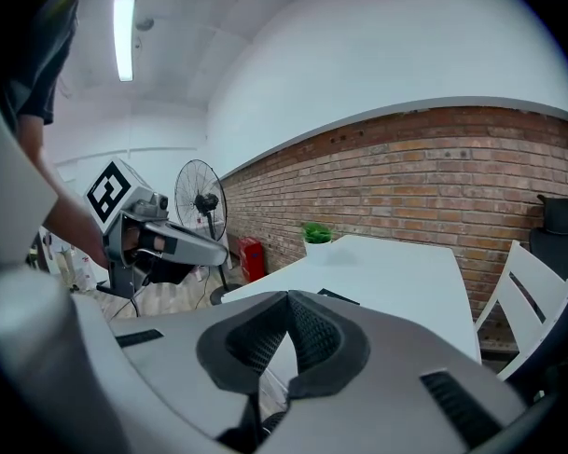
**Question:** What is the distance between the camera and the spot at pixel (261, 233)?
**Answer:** roughly 1706 mm

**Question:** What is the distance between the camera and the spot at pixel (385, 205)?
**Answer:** roughly 672 mm

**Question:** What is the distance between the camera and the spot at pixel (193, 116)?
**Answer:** roughly 2131 mm

